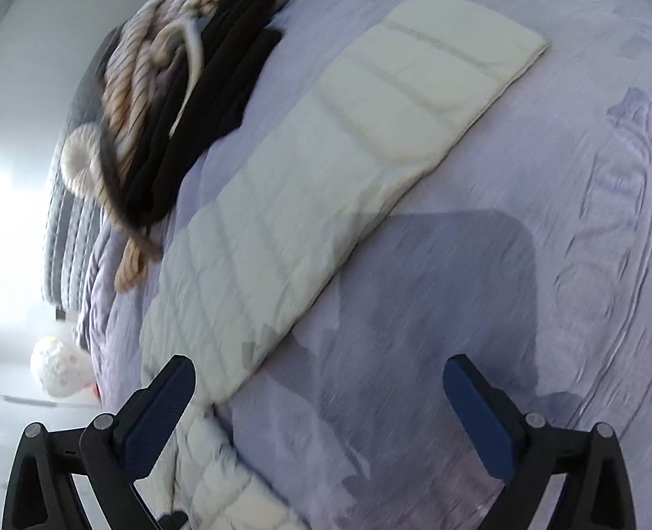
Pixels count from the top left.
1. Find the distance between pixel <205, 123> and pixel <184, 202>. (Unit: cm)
11.3 centimeters
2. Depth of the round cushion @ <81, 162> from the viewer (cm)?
97.2 centimeters
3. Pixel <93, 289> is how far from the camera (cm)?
105.1 centimeters
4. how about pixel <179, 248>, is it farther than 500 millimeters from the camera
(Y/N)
N
